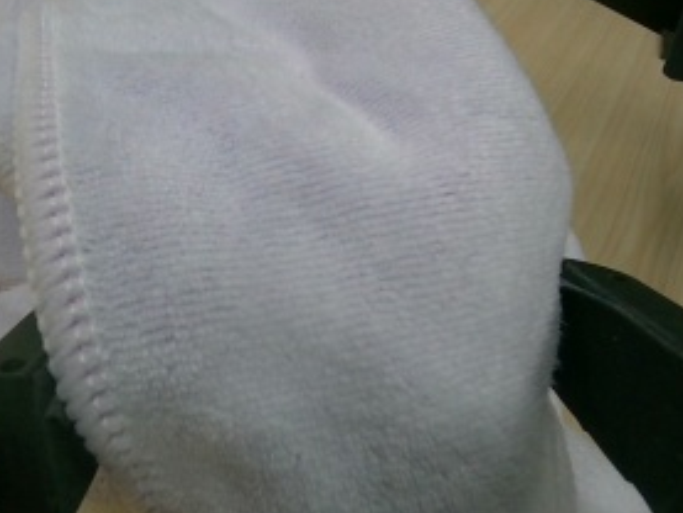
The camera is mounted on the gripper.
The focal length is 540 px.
In the real scene, the point at (403, 193) and the point at (491, 506) are separated by 3.8 centimeters, point to point.
In the real scene, the point at (430, 245) and the point at (580, 20) are separated by 40.5 centimeters, point to point.
In the real scene, the point at (245, 240) and the point at (457, 235) are separated by 2.5 centimeters, point to point.
From the lens, the point at (491, 506) is about 6.4 centimeters away.
Out of the point at (580, 20) and the point at (403, 193), closest to the camera is the point at (403, 193).
The point at (632, 183) has a depth from the camera of 29.6 centimeters.
